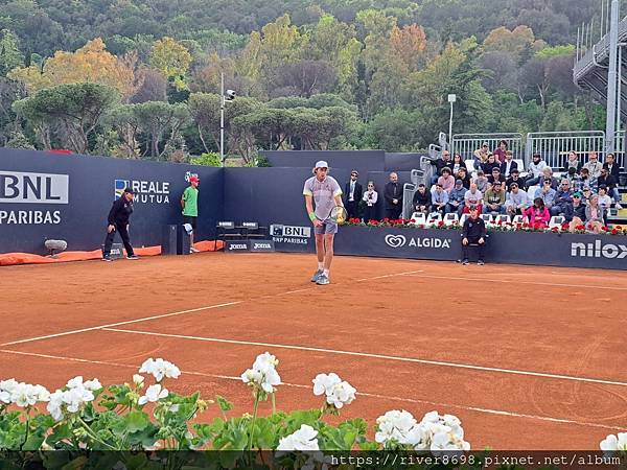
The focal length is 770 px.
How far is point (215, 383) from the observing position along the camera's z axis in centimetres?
553

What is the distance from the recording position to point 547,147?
28.9 meters

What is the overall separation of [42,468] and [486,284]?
11.2 metres

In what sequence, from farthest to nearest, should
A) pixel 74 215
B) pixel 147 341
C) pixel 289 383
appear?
pixel 74 215, pixel 147 341, pixel 289 383

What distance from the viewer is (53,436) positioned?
2.78 metres

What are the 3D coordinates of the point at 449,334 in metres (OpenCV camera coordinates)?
(1.39, 1.02, 7.82)

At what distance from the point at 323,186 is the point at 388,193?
10.9 m

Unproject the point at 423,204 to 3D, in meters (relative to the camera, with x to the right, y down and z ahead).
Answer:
(3.28, -0.92, 22.86)

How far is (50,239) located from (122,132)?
4637cm

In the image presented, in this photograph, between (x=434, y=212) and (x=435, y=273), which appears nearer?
(x=435, y=273)

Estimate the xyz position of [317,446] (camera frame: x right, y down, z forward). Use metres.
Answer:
(0.01, 0.66, 2.41)

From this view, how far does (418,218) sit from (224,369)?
54.6 ft

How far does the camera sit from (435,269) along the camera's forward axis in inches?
658

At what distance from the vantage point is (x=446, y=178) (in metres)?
23.0

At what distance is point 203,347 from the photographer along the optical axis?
271 inches

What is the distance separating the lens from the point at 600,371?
20.4ft

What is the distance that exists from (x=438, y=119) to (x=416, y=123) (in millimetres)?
3370

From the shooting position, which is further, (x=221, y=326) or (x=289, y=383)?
(x=221, y=326)

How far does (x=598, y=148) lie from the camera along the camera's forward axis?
28.2 meters

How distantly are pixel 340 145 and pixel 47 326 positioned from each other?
53849 millimetres

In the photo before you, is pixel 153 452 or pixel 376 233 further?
pixel 376 233

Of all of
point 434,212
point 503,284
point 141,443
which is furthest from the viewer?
point 434,212

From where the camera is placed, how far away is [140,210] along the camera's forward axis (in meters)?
20.8
